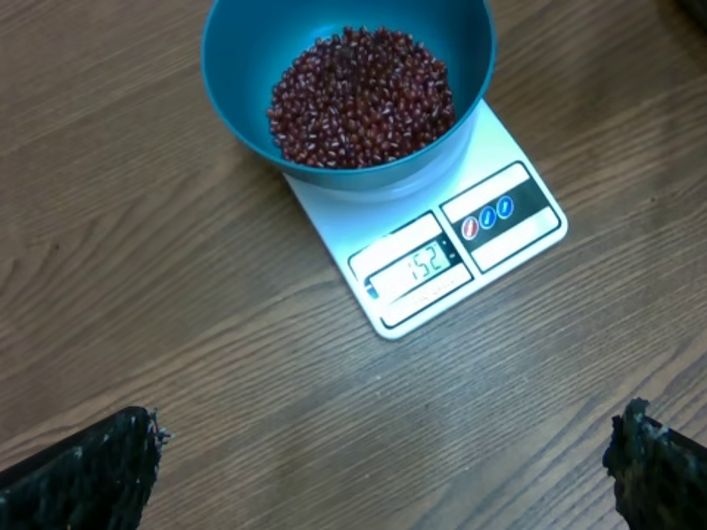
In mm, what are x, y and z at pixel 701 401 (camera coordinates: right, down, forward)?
(228, 89, 293)

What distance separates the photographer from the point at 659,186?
334 mm

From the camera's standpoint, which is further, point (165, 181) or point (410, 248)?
point (165, 181)

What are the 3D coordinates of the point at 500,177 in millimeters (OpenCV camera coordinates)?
(102, -61, 326)

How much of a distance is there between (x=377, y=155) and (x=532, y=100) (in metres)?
0.148

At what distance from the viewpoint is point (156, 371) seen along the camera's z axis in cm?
33.7

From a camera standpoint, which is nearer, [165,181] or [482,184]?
[482,184]

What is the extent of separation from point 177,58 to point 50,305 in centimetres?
21.9

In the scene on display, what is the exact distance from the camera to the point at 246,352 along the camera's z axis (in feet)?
1.096

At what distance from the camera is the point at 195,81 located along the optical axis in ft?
1.311

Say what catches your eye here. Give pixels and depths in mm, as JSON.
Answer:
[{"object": "wooden tabletop", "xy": [93, 295], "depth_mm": 358}, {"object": "scale", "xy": [508, 221], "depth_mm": 321}, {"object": "blue bowl", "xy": [236, 89], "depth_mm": 300}, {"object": "beans", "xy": [358, 96], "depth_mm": 318}]

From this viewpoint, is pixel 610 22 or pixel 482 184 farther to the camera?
pixel 610 22

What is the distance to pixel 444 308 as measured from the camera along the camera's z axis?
12.35 inches

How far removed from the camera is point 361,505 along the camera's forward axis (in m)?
0.300

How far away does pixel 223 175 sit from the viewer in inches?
14.71

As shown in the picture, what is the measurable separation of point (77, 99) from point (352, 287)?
285 millimetres

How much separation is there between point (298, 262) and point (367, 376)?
94 millimetres

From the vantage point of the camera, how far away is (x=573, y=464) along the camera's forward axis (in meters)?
0.292
